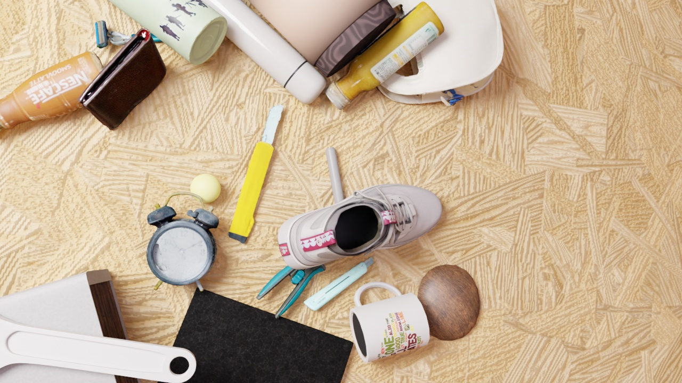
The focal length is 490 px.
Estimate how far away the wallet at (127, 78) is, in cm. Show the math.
Edge pixels: (156, 48), (93, 115)
Real size parallel to the image plane ≈ 11.9 cm
Size in the image = √((156 − 93)² + (115 − 48)²) = 92 px
Distance = focal length × real size / size in the image = 490 × 11.9 / 92 = 63.4 cm
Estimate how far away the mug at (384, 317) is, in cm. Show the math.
Edge pixels: (374, 281), (374, 360)
Real size parallel to the image plane ≈ 11.1 cm
Size in the image = 360 − 281 = 79 px
Distance = focal length × real size / size in the image = 490 × 11.1 / 79 = 68.8 cm
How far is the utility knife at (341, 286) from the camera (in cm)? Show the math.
Edge pixels: (307, 307), (373, 262)
Real size parallel to the image plane ≈ 11.4 cm
Size in the image = √((373 − 307)² + (307 − 262)²) = 80 px
Distance = focal length × real size / size in the image = 490 × 11.4 / 80 = 69.8 cm
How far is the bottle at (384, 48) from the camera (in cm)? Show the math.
Edge pixels: (331, 103), (435, 13)
Real size parallel to the image plane ≈ 19.7 cm
Size in the image = √((435 − 331)² + (103 − 13)²) = 138 px
Distance = focal length × real size / size in the image = 490 × 19.7 / 138 = 69.9 cm
